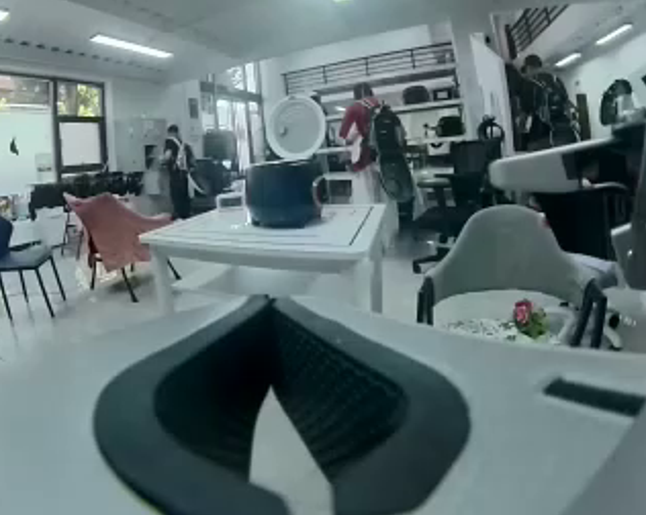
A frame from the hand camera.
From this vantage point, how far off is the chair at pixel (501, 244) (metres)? Looks like 1.041 m.
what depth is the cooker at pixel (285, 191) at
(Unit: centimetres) It's 98.7 cm away.
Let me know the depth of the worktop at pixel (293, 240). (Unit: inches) It's roughly 36.6 in from the lens.
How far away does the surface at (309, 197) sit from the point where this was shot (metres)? Somewhere near 1.019 m.
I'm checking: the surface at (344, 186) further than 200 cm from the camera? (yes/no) Yes
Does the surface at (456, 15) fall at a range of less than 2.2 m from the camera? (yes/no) No
